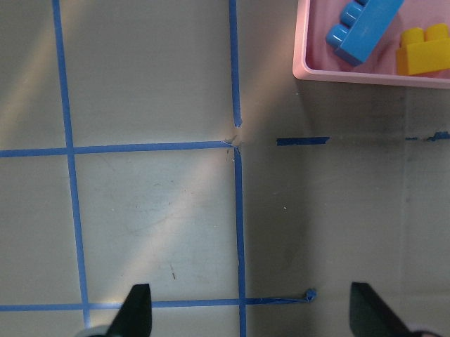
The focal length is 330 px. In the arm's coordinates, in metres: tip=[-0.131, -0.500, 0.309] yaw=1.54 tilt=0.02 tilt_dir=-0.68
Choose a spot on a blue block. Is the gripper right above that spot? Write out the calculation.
Blue block: at (366, 19)
Going straight down, the gripper lands at: (238, 182)
Gap right in the picture ≈ 0.163 m
Gap up in the picture ≈ 0.212 m
Picture right, in the arm's axes = (cos(yaw), sin(yaw)) = (cos(1.54), sin(1.54)) = (0.031, 1.000)
Picture up, in the arm's axes = (-sin(yaw), cos(yaw)) = (-1.000, 0.031)
Move = gap right × picture right + gap up × picture up = 0.163 × (0.031, 1.000) + 0.212 × (-1.000, 0.031) = (-0.207, 0.170) m
New position = tip + move = (-0.131, -0.500) + (-0.207, 0.170) = (-0.338, -0.330) m
Length of the move = √((-0.207)² + 0.170²) = 0.268 m
Lined up (within 0.02 m)? 0.268 ≥ 0.02, so no
